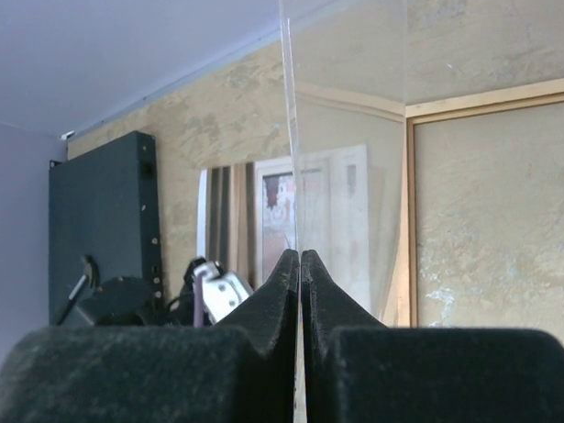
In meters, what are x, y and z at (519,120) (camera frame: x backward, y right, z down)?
(-0.429, 0.266, -0.102)

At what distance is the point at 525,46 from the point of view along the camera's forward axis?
0.435m

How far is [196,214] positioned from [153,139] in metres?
0.186

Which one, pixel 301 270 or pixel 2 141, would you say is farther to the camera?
pixel 2 141

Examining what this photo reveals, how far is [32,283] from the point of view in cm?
84.1

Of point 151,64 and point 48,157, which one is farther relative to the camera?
point 48,157

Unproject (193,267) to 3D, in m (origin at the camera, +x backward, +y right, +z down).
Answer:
(-0.492, -0.108, 0.068)

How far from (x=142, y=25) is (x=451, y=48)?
44.7cm

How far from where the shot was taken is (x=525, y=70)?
43.2 cm

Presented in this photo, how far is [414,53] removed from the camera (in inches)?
19.88

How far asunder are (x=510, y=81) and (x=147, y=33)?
0.522 m

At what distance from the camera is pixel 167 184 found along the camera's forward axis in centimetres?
73.2

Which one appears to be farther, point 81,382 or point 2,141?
point 2,141

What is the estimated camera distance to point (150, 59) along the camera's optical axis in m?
0.696

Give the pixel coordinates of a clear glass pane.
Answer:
[348,82]

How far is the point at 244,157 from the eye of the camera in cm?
63.9

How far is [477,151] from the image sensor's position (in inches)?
17.73

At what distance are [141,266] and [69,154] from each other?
1.374ft
